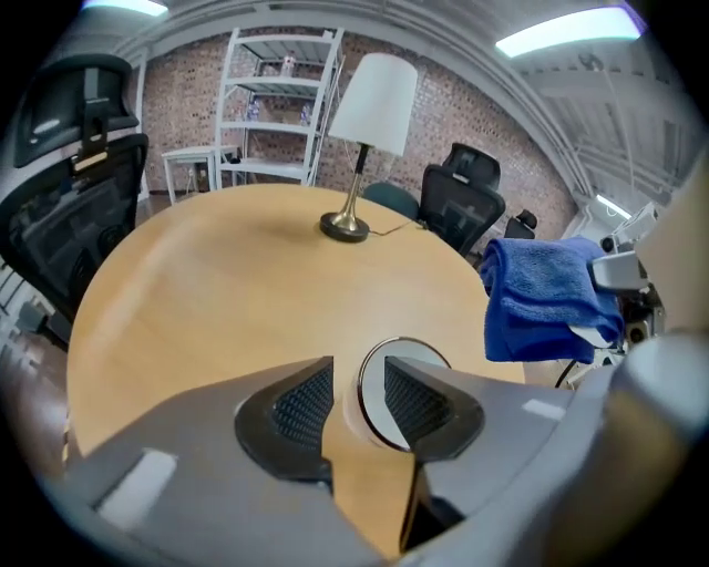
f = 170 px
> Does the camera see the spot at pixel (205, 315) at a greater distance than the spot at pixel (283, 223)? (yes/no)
no
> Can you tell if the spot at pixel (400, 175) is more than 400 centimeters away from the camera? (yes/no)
no
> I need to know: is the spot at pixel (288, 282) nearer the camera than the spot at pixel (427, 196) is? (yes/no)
yes
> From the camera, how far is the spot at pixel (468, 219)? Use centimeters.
79.6
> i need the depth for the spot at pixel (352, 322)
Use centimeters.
23.4
